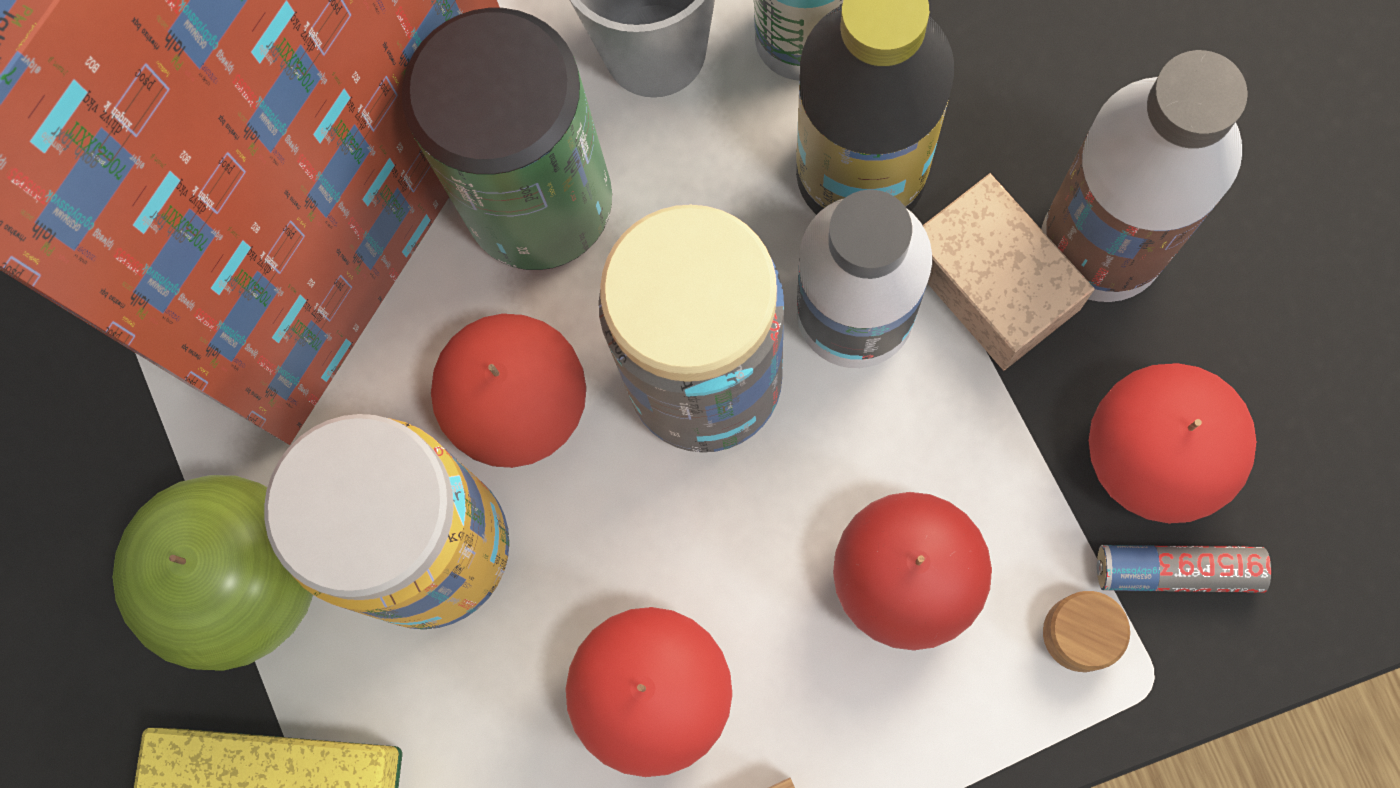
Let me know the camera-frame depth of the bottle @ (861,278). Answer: about 0.557 metres
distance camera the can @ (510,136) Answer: about 0.545 metres
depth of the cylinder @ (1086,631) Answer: about 0.594 metres
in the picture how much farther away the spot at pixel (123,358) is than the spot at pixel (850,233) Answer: about 0.116 metres
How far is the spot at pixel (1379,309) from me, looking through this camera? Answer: about 0.640 metres
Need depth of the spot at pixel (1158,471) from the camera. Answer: about 0.575 metres
